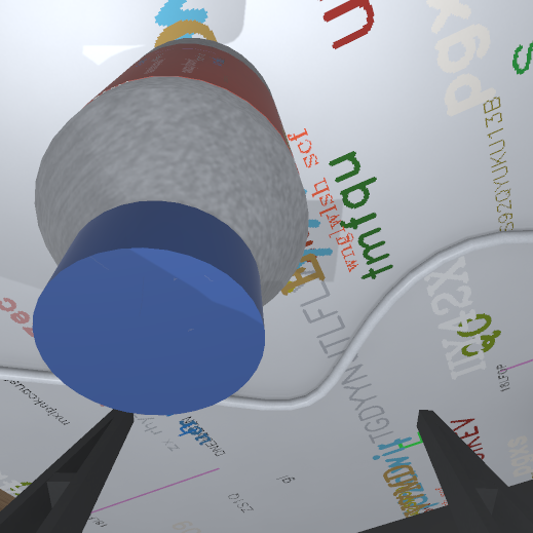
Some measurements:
Operator: tool tip to the bottle, in tool frame
A rough figure will do. Spell it out.
Robot: left: one centimetre, up: six centimetres and back: four centimetres
Operator: tool tip to the spot at (319, 150), in tool frame
A rough figure will do. Spell it out.
Robot: right: two centimetres, up: six centimetres and forward: six centimetres
Operator: tool tip to the spot at (525, 213), in tool frame
A rough figure will do. Spell it out.
Robot: right: ten centimetres, up: four centimetres and forward: eight centimetres
Operator: How far does the spot at (202, 413) sit to either side of the jaws? A rough figure will do. Spell it out.
Robot: left: four centimetres
Operator: How far ahead of your fingertips is the spot at (202, 413), counting only the way the gripper faces? A rough figure will do. Spell it out.
Robot: ten centimetres
